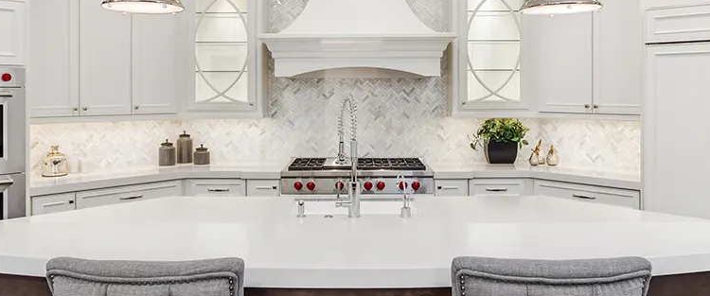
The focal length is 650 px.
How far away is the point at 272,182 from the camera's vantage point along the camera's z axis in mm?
4845

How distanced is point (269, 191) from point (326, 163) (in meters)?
0.54

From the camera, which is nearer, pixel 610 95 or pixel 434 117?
pixel 610 95

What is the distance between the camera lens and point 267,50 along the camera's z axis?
531 cm

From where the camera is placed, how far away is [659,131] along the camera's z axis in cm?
401

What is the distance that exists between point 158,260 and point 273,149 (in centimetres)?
384

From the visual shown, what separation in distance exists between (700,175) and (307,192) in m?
2.54

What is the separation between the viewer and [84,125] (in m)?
4.98

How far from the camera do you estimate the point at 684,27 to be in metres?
3.83

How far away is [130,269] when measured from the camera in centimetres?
150

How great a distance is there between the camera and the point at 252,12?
5.10 metres

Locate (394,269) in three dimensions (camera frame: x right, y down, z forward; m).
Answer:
(0.10, 0.31, 1.66)

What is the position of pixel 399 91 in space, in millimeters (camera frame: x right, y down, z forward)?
(370, -478, 5521)

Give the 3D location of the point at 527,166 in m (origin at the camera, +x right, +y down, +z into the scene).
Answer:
(1.37, 0.15, 5.21)

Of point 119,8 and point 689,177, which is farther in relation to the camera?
point 689,177

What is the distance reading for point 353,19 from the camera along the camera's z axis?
16.2 ft

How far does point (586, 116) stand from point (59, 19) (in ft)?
12.4

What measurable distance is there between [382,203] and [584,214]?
34.5 inches

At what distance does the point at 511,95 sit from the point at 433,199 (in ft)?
7.34

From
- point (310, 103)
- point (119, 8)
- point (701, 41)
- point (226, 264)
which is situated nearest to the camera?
point (226, 264)

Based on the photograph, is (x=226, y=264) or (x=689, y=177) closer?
(x=226, y=264)

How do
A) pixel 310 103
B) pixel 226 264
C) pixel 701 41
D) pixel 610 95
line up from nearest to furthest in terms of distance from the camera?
1. pixel 226 264
2. pixel 701 41
3. pixel 610 95
4. pixel 310 103

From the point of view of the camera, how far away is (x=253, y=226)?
2.29m
